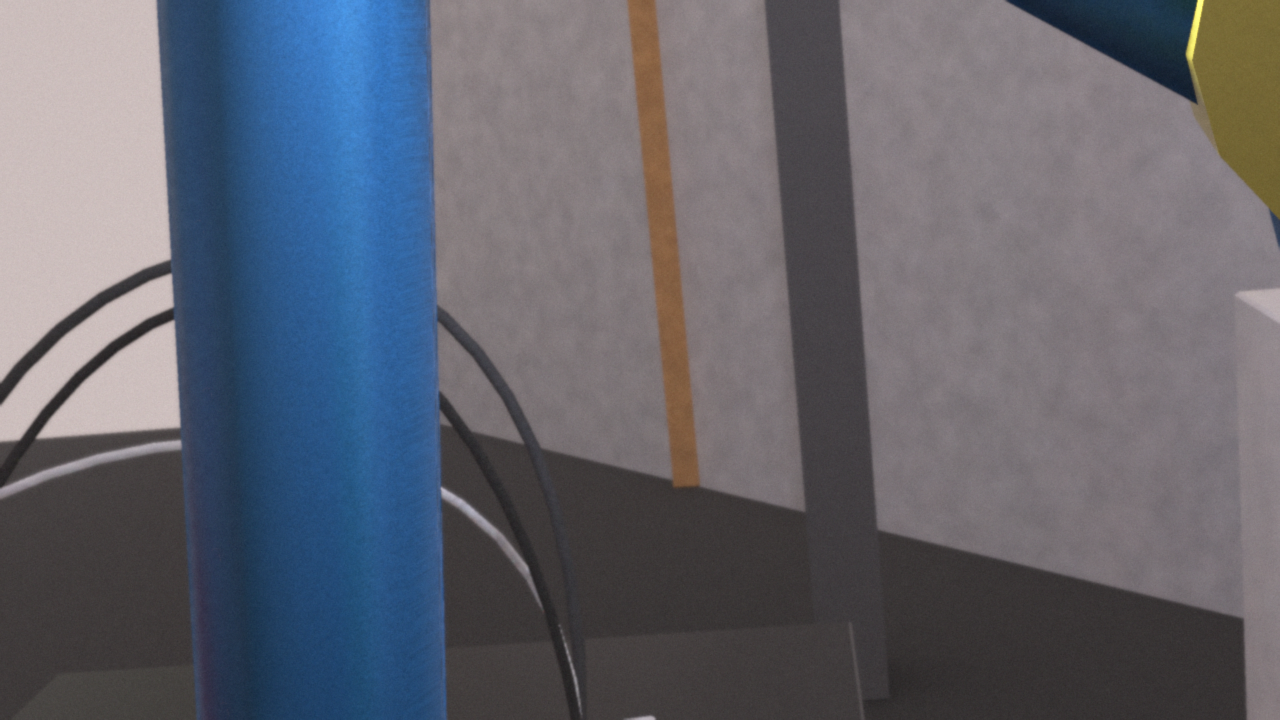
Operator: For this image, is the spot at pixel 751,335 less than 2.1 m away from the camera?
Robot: no
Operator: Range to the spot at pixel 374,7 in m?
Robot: 0.51 m
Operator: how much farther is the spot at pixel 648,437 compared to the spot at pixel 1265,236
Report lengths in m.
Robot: 1.45 m
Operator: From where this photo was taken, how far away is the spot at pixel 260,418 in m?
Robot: 0.52 m
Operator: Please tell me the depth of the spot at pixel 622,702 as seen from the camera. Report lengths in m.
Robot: 1.09 m
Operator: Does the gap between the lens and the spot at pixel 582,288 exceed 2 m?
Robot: yes
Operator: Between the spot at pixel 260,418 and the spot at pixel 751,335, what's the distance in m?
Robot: 3.37 m
